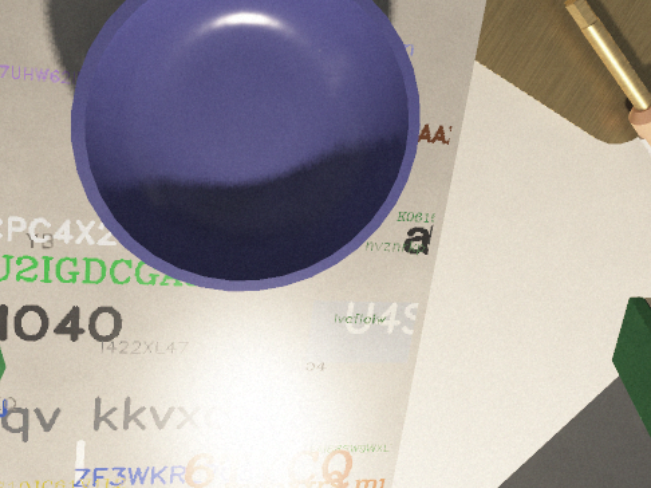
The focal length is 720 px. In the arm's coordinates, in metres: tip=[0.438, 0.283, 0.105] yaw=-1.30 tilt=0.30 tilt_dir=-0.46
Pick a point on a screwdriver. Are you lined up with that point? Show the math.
Screwdriver: at (648, 110)
Where the gripper would land: (236, 150)
Error right in the image ≈ 0.142 m
Error up in the image ≈ -0.003 m
Image right, in the arm's axes = (cos(yaw), sin(yaw)) = (cos(-1.30), sin(-1.30)) = (0.267, -0.964)
Image up, in the arm's axes = (-sin(yaw), cos(yaw)) = (0.964, 0.267)
Move = error right × image right + error up × image up = 0.142 × (0.267, -0.964) + (-0.003) × (0.964, 0.267) = (0.035, -0.138) m
New position = tip + move = (0.438, 0.283) + (0.035, -0.138) = (0.473, 0.145) m
Length of the move = √(0.035² + (-0.138)²) = 0.142 m
Lined up (within 0.02 m)? 0.142 ≥ 0.02, so no
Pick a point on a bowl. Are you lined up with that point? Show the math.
Bowl: at (245, 121)
Where the gripper would land: (236, 150)
Error right in the image ≈ 0.003 m
Error up in the image ≈ 0.007 m
Image right, in the arm's axes = (cos(yaw), sin(yaw)) = (cos(-1.30), sin(-1.30)) = (0.267, -0.964)
Image up, in the arm's axes = (-sin(yaw), cos(yaw)) = (0.964, 0.267)
Move = error right × image right + error up × image up = 0.003 × (0.267, -0.964) + 0.007 × (0.964, 0.267) = (0.008, -0.001) m
New position = tip + move = (0.438, 0.283) + (0.008, -0.001) = (0.446, 0.282) m
Length of the move = √(0.008² + (-0.001)²) = 0.008 m
Lined up (within 0.02 m)? 0.008 < 0.02, so yes
